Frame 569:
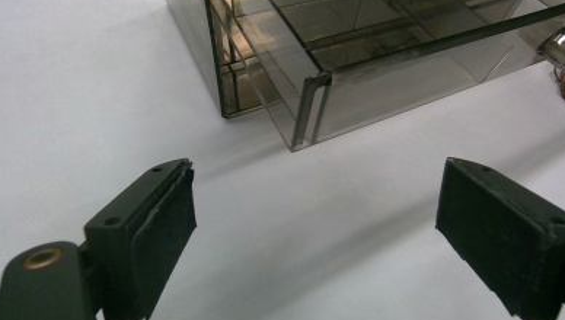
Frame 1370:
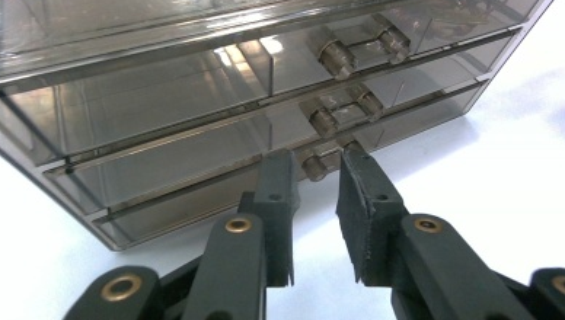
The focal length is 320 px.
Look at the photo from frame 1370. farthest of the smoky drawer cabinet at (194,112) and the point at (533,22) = The point at (533,22)
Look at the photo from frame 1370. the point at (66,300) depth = 14.3 centimeters
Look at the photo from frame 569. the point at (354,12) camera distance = 16.6 centimeters
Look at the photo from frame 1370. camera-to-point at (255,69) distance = 10.6 centimeters
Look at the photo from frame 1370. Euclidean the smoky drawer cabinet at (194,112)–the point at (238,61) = 2.4 centimeters
